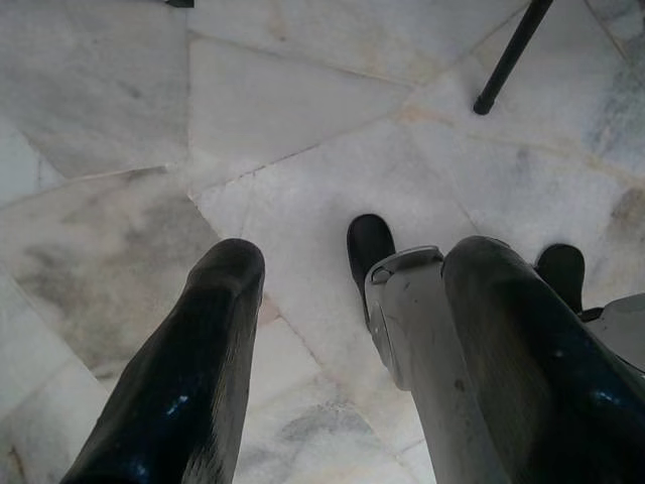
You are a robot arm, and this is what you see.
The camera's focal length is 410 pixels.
For this image, determine the depth of the surface at (41, 173). I need it in cm. Leave out the unit.
61.6
For this image, determine the depth of the surface at (433, 204). I need it in cm. Leave out the unit.
61.5
For this image, determine the depth of the surface at (291, 89). I need it in cm. Leave out the unit.
59.8
For this image, determine the depth of the surface at (66, 459). I need it in cm. Leave out the unit.
68.0
For this image, determine the depth of the surface at (153, 260). I need it in cm. Leave out the unit.
62.9
